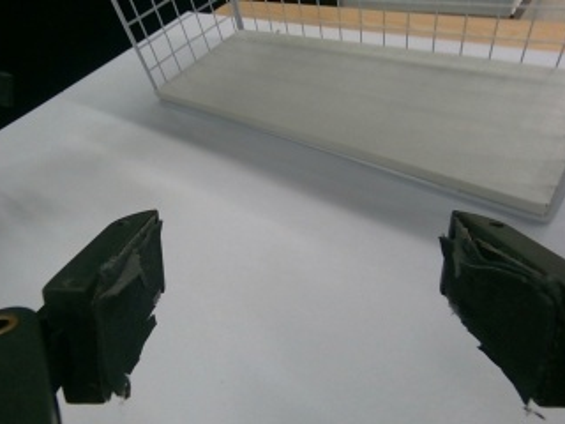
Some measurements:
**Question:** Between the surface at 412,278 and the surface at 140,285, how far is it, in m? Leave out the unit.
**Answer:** 0.193

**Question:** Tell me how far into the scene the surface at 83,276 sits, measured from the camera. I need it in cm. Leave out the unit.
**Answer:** 6.6

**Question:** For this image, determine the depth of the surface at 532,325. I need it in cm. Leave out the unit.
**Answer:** 6.9

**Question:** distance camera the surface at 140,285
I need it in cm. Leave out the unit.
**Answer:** 8.0

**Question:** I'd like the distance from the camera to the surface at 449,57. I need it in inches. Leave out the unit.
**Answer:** 14.2

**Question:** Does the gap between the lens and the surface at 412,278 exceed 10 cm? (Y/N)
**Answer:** Y

